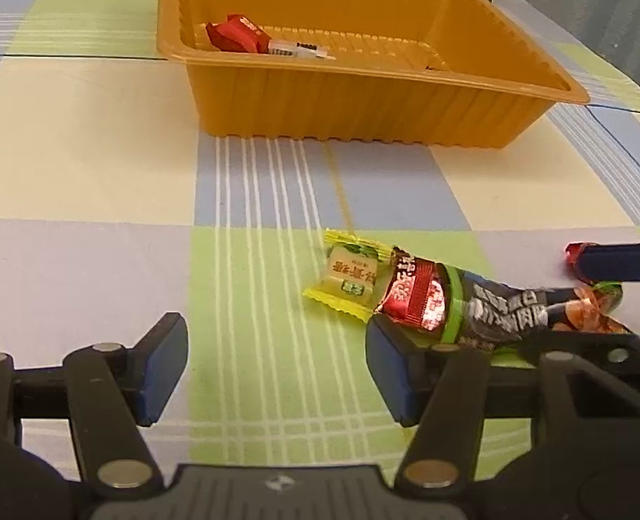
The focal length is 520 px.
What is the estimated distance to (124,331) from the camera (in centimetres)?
19.3

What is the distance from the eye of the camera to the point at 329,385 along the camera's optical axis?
0.20 m

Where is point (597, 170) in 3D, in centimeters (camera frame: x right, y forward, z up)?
(22.2, 37.0, 6.4)

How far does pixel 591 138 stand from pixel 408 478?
17.23 inches

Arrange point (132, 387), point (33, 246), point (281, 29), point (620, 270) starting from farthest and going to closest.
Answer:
point (281, 29)
point (620, 270)
point (33, 246)
point (132, 387)

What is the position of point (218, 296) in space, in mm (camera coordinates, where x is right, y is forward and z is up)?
(-42, 216, -16)

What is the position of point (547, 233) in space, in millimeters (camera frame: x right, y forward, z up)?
(139, 298, 13)

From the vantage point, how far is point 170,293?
211 millimetres

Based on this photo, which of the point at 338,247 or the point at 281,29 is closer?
the point at 338,247

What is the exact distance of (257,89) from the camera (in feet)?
0.86

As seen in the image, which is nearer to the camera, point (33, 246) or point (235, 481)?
point (235, 481)

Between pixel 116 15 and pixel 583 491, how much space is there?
1.489 ft

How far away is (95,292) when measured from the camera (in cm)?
20.1

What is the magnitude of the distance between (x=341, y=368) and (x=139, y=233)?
0.11 meters

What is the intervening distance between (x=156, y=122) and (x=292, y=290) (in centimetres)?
14.2

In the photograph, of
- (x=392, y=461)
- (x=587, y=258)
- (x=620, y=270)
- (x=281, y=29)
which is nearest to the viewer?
(x=392, y=461)

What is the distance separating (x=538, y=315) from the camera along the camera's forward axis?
213 millimetres

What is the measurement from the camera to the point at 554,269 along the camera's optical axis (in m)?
0.28

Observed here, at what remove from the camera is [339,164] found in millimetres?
300

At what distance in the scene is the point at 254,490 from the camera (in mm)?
60

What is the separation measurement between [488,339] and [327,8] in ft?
1.07

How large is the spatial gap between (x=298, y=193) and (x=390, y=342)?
0.17m

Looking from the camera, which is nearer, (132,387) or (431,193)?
(132,387)
